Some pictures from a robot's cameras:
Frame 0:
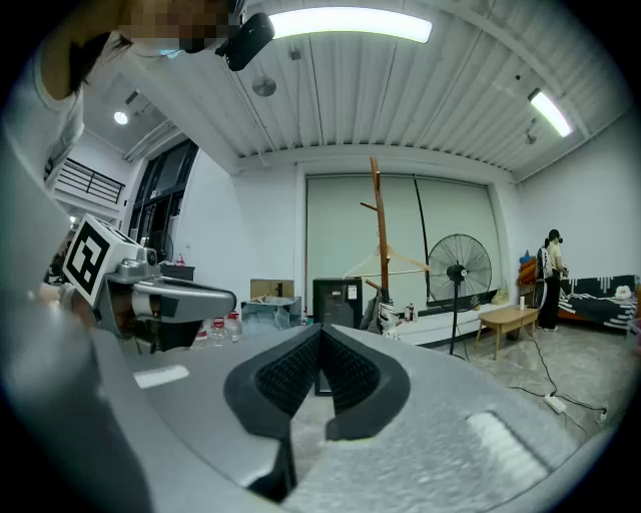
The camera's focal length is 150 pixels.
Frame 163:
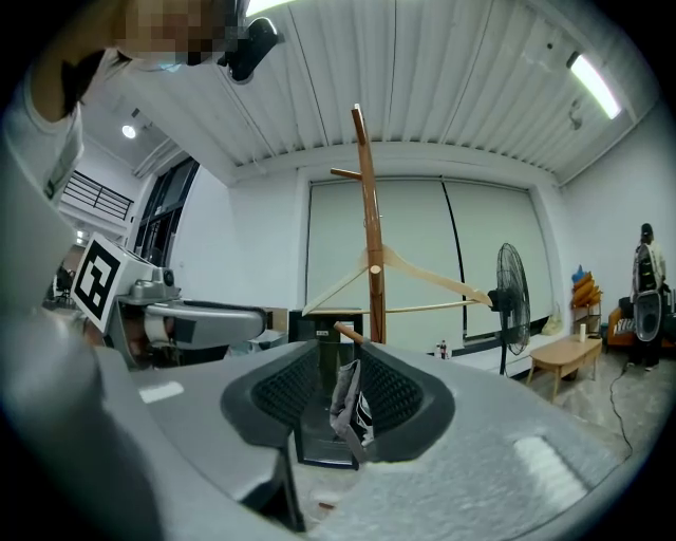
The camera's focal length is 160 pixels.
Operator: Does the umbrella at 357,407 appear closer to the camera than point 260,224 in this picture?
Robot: yes
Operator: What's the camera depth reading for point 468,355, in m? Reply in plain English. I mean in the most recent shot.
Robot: Estimated at 1.37 metres.
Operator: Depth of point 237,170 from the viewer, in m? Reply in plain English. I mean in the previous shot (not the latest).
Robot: I'd estimate 2.08 metres.
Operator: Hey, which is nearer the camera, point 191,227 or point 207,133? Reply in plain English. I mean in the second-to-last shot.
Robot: point 207,133
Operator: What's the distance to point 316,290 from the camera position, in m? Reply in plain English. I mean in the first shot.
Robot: Its depth is about 1.12 metres.
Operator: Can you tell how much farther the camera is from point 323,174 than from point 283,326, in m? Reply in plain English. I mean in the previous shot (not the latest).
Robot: Around 0.90 metres deeper.
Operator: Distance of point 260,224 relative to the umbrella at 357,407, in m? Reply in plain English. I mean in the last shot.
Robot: I'd say 1.92 metres.
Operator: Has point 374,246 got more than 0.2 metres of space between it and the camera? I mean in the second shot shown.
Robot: yes
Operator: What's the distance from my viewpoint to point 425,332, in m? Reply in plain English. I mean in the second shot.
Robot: The camera is 1.43 metres from point 425,332.
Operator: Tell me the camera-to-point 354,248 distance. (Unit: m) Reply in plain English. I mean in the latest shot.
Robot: Maybe 1.70 metres.
